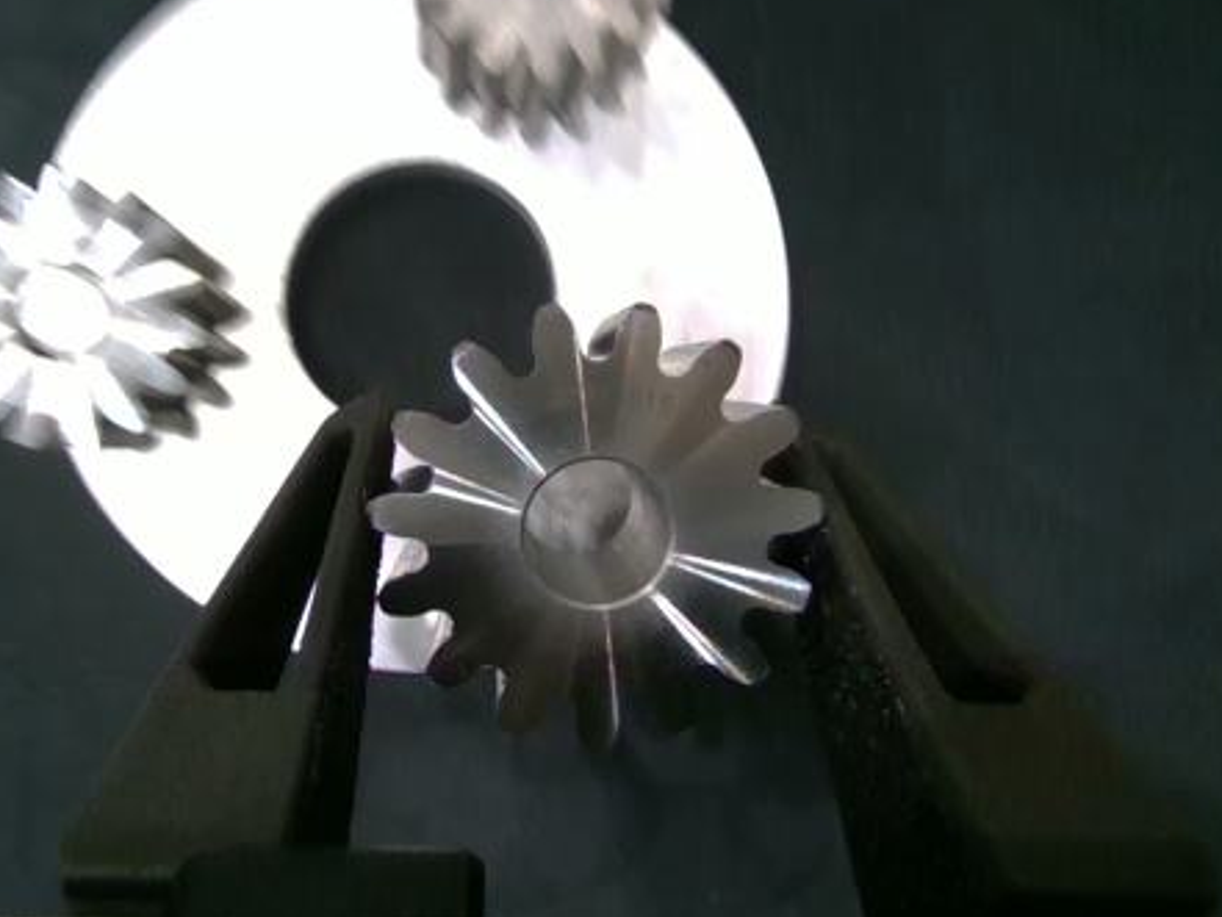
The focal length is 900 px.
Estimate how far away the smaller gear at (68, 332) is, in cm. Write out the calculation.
Actual span ≈ 4.1 cm
Endpoints: (24, 444), (122, 197)
Span in pixels = √((122 - 24)² + (444 - 197)²) = 266 px
Distance from the camera = focal length · actual span / span in pixels = 900 · 4.1 / 266 = 13.9 cm
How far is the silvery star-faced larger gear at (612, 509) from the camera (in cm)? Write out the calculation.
Actual span ≈ 4.9 cm
Endpoints: (385, 604), (797, 433)
Span in pixels = √((797 - 385)² + (604 - 433)²) = 446 px
Distance from the camera = focal length · actual span / span in pixels = 900 · 4.9 / 446 = 9.9 cm
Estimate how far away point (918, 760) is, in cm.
7.6
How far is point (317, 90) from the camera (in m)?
0.165
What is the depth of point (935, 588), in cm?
9.0
